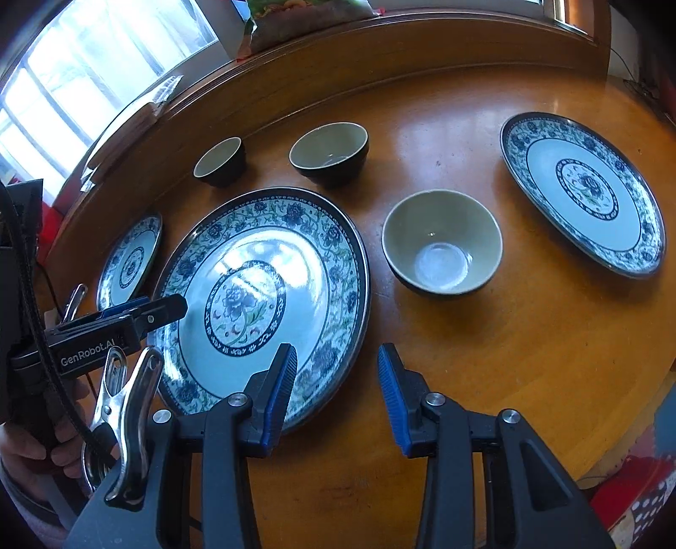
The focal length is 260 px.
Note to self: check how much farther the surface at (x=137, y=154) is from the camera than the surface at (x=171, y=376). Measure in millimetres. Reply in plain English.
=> The gap is 67 mm.
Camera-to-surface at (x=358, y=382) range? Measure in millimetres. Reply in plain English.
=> The camera is 124 mm from the surface at (x=358, y=382).
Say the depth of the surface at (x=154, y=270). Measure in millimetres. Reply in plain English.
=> Approximately 212 mm.
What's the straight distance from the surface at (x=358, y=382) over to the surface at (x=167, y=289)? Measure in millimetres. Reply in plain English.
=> Estimated: 159 mm.
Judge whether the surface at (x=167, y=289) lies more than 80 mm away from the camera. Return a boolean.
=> True
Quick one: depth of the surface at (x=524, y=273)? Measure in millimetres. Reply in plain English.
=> The depth is 119 mm.
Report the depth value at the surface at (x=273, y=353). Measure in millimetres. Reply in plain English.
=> That's 135 mm.
